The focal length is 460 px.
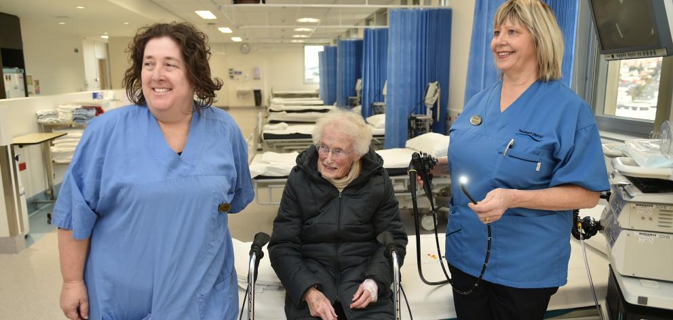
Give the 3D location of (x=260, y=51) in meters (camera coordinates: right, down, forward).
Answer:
(-3.01, -4.34, 18.16)

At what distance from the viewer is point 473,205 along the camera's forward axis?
1272mm

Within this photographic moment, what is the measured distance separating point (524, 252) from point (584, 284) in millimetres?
883

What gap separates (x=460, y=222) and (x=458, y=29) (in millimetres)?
4584

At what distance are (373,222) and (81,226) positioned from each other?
3.75 ft

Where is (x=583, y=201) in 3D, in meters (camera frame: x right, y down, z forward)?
(0.73, 0.12, 1.35)

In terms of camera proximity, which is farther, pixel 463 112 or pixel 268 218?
pixel 268 218

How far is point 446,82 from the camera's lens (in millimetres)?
6008

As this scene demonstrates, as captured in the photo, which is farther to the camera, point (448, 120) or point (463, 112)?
point (448, 120)

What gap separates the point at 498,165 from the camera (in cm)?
140

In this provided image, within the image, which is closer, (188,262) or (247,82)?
(188,262)

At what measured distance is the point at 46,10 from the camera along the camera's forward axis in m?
6.80

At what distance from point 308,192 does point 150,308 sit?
2.63ft

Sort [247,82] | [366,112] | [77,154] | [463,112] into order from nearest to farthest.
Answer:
[77,154] → [463,112] → [366,112] → [247,82]

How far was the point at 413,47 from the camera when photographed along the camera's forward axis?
5738 millimetres

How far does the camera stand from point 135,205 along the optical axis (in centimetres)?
123

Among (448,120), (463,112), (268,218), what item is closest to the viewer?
(463,112)

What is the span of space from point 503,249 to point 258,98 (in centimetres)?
1665

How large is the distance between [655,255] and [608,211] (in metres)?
0.28

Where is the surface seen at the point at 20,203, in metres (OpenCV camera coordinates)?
(-2.66, 0.36, 3.83)

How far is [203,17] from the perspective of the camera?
9695 mm

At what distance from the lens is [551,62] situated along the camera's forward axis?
1392 millimetres

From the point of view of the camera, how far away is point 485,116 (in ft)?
4.94
